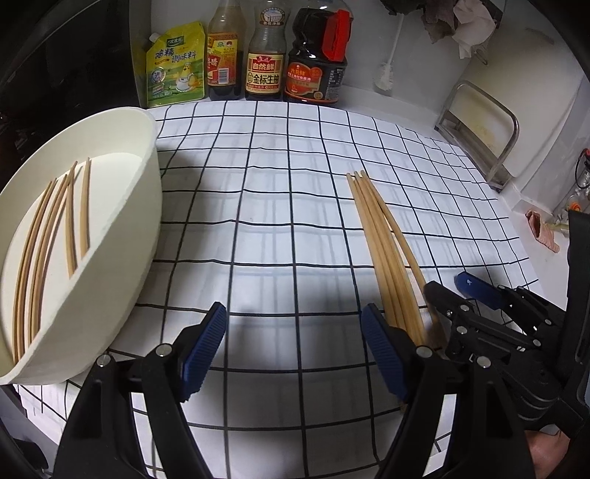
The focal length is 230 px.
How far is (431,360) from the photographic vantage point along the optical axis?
0.214 ft

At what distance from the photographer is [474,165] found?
328mm

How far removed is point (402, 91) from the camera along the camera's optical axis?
14.75 inches

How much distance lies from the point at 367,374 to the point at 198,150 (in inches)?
11.31

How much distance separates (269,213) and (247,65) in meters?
0.300

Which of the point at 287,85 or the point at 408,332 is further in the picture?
the point at 287,85

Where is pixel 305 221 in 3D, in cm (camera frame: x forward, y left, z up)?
(19.9, -1.0, 2.3)

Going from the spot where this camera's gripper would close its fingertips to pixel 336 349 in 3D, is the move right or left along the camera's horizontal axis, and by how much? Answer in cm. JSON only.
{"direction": "right", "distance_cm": 2.9}

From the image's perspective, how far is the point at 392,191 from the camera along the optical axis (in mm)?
245

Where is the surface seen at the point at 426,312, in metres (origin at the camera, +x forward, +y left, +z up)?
(0.164, -0.113, -0.055)

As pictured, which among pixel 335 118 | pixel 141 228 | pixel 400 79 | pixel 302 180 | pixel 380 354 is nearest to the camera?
pixel 380 354

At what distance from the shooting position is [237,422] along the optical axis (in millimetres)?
103

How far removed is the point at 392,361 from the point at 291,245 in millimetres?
125

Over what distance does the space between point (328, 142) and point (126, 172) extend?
0.827 ft

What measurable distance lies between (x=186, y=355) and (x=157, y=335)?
80 mm

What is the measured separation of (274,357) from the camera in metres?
0.134

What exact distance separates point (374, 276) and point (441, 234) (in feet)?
0.380

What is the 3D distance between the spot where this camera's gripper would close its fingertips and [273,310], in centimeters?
2.7

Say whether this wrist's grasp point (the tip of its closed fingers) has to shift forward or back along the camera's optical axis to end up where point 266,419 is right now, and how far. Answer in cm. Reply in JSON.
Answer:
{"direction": "back", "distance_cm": 2.3}

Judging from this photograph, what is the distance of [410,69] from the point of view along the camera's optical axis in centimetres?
32.6

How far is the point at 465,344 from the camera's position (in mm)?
88

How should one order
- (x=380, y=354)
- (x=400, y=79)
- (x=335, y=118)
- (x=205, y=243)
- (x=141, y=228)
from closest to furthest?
(x=380, y=354), (x=141, y=228), (x=205, y=243), (x=335, y=118), (x=400, y=79)

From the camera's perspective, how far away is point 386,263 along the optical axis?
0.182 metres

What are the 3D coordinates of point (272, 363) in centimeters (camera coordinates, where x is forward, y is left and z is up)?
(13.1, 1.4, -7.4)

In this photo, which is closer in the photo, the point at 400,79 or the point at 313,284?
the point at 313,284

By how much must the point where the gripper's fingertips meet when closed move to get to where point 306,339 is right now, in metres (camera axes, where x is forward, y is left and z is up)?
(0.012, -0.008, -0.027)
